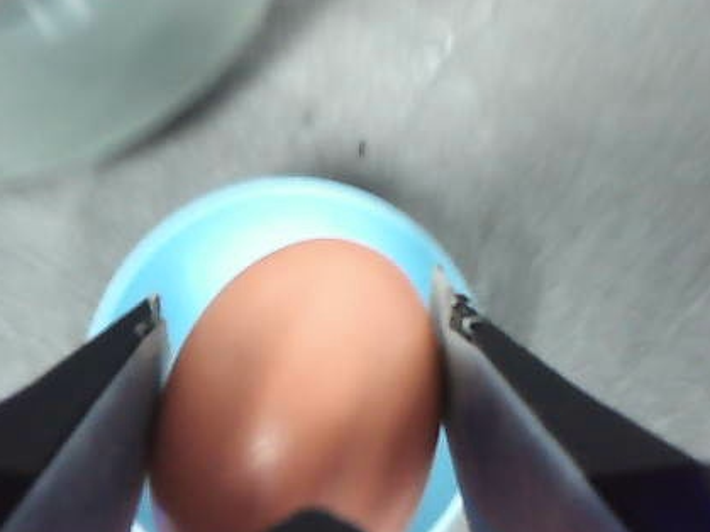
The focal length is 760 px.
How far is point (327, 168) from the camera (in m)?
0.296
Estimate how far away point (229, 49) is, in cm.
26.8
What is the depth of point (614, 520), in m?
0.071
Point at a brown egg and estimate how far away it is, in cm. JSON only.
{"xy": [300, 404], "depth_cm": 10.0}
